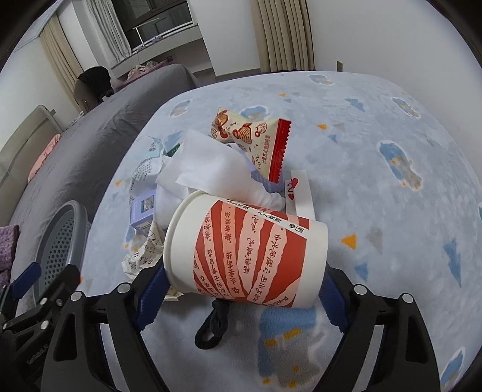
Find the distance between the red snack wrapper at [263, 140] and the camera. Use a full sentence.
The estimated depth of the red snack wrapper at [263, 140] from the camera is 12.4 cm.
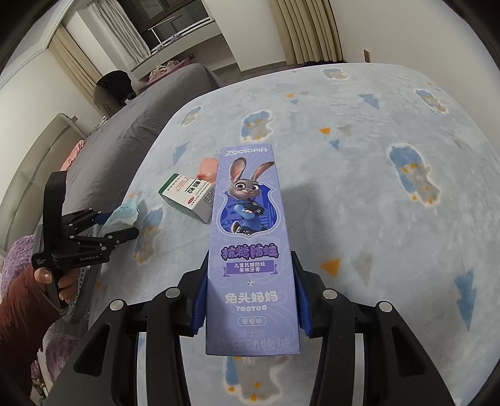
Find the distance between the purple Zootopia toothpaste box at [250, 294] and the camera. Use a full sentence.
The estimated depth of the purple Zootopia toothpaste box at [250, 294] from the camera is 8.7 cm.
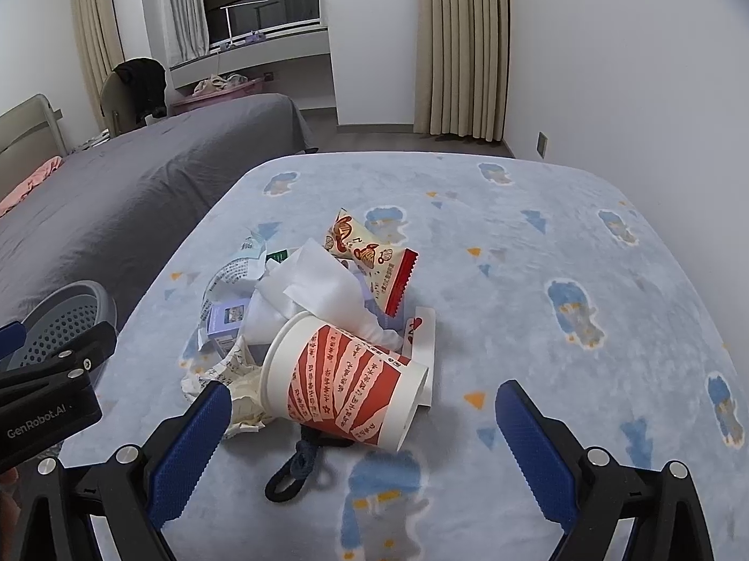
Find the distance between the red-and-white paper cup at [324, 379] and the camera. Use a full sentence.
The estimated depth of the red-and-white paper cup at [324, 379] from the camera is 16.7 cm.
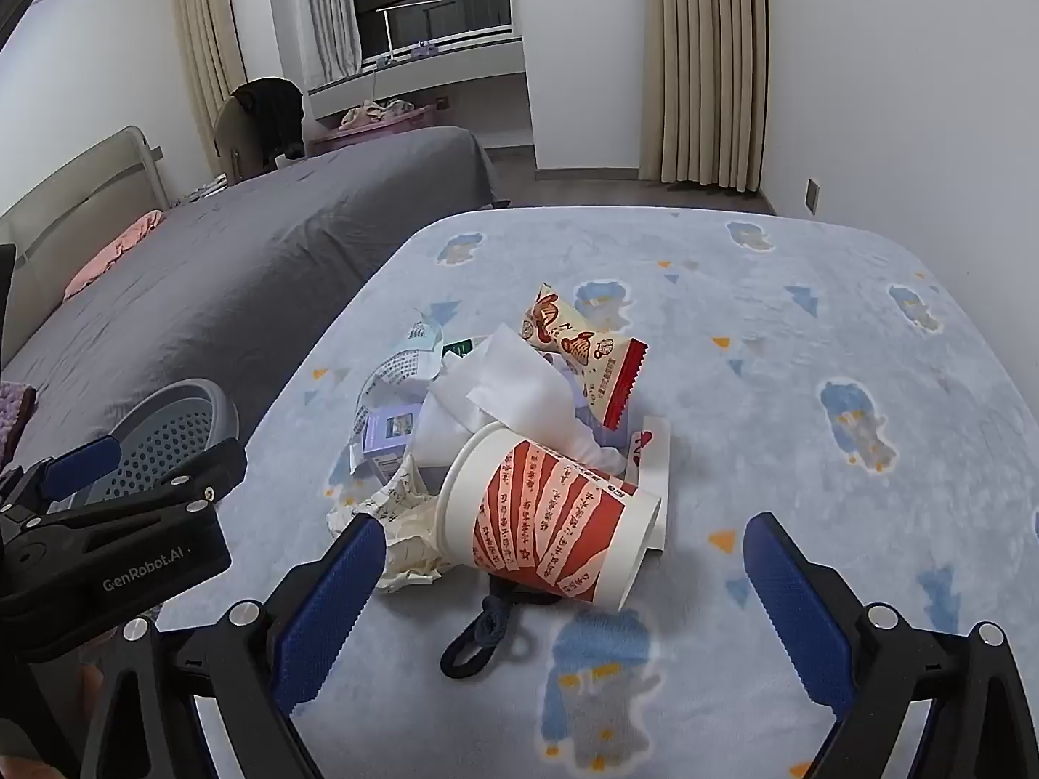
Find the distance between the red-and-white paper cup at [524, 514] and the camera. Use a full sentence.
The estimated depth of the red-and-white paper cup at [524, 514] from the camera is 16.9 cm.
